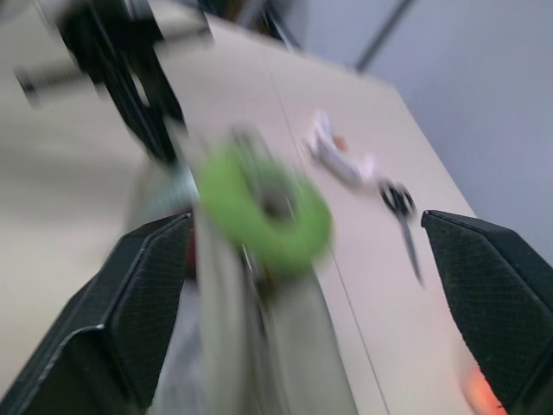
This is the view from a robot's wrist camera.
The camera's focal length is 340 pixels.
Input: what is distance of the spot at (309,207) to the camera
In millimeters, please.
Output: 189 millimeters.
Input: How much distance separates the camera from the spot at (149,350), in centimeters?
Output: 7.0 centimeters.
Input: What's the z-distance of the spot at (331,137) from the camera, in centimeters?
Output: 57.6 centimeters.
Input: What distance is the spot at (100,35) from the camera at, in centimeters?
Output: 19.4 centimeters.
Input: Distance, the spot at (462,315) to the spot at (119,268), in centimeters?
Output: 8.0 centimeters.
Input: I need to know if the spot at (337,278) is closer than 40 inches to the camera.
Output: Yes.
